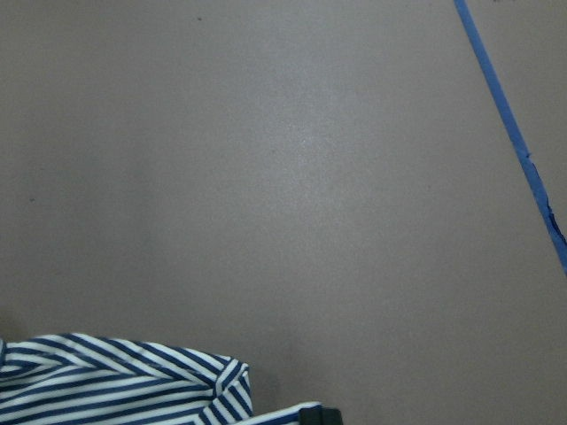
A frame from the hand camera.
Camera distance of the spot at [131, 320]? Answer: 22.9 cm.
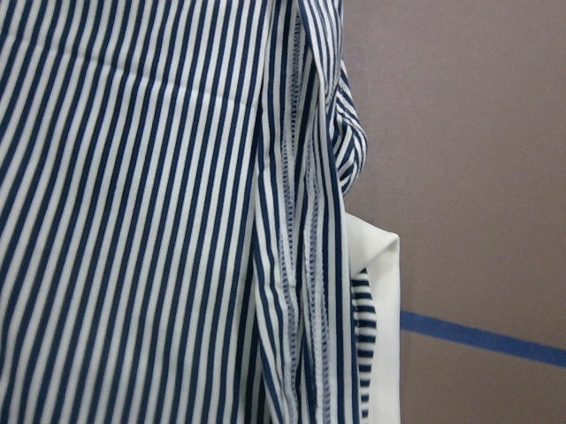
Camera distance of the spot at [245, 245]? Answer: 19.0 cm.
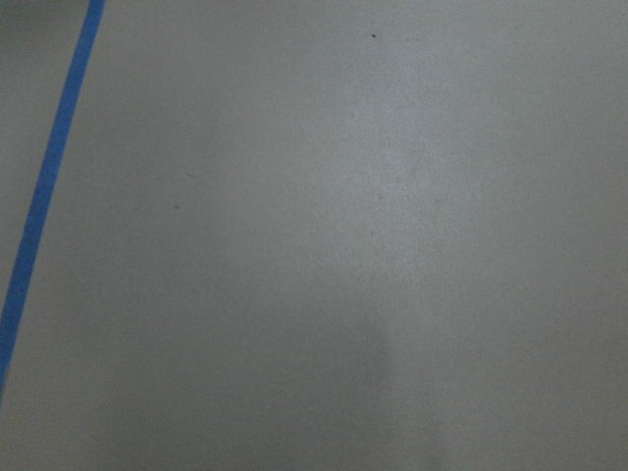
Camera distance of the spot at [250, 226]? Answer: 25.9 cm.
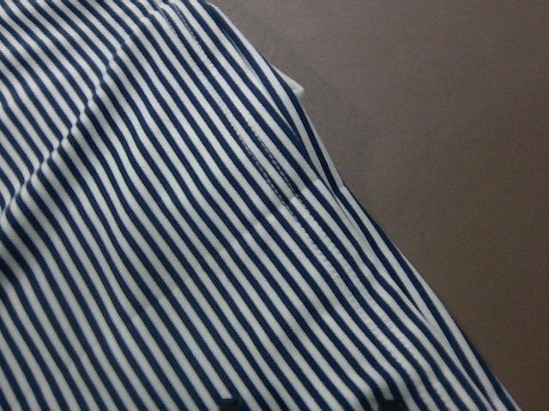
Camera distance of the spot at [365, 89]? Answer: 19.8 cm.
